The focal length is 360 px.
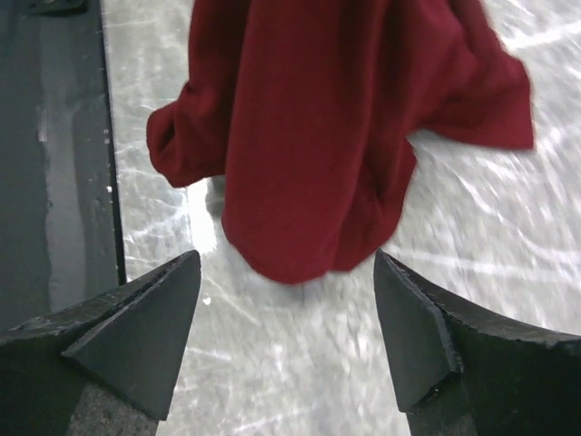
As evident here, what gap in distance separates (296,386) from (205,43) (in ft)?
0.923

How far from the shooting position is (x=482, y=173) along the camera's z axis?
0.358 meters

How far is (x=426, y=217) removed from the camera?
0.349 meters

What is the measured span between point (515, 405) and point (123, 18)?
1.588 ft

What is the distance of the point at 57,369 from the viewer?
0.063 m

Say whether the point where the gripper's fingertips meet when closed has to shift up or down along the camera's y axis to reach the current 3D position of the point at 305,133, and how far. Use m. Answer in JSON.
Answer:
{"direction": "up", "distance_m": 0.066}

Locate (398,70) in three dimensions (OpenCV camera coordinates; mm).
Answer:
(68, -98, 238)

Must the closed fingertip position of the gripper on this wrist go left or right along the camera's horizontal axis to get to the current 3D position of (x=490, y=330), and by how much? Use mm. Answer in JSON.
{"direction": "right", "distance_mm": 44}

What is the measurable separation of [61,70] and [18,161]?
108mm

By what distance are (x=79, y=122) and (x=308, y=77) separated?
0.971ft

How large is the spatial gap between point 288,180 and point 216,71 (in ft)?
0.243

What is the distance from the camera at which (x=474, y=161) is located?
0.361 m

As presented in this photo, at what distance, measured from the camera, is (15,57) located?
384mm

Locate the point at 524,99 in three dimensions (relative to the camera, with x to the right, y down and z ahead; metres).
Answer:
(0.231, -0.119, 0.360)

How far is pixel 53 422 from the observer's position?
0.066 m

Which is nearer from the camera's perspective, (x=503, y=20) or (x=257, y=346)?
(x=257, y=346)

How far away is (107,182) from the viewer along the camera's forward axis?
0.357 meters

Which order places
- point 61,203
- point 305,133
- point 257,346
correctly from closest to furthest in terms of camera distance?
1. point 305,133
2. point 257,346
3. point 61,203

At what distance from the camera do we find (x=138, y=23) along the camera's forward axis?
1.301ft

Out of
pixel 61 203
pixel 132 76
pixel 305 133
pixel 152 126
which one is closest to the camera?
pixel 305 133

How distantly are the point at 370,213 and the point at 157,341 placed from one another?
23.4cm

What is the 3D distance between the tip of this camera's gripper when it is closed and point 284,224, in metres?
0.084

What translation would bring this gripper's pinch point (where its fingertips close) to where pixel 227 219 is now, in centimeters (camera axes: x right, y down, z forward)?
(-4.0, -1.6, 8.2)

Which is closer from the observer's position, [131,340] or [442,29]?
[131,340]

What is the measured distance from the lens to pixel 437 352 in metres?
0.080

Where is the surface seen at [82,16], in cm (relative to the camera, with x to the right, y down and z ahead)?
(-24.2, -22.3, 39.6)

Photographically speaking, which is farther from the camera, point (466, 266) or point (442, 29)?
point (466, 266)
